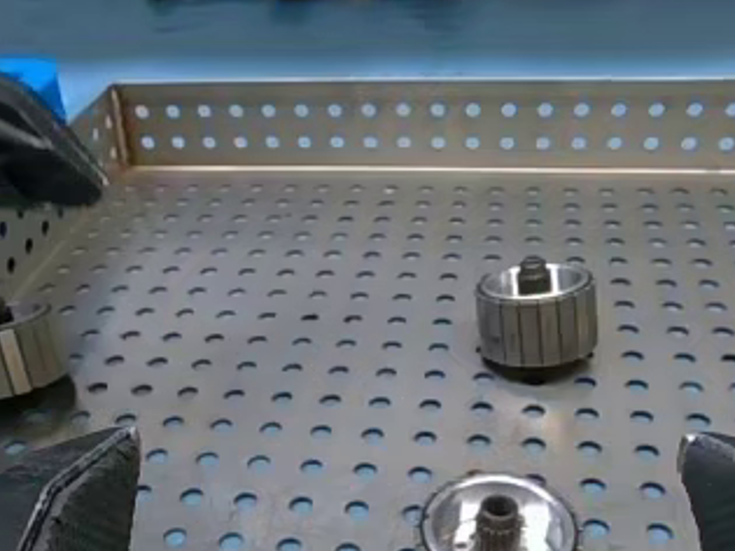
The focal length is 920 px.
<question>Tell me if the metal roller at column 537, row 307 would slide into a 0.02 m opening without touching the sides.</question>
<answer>Nope.</answer>
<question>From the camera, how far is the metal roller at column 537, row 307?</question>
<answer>0.268 m.</answer>
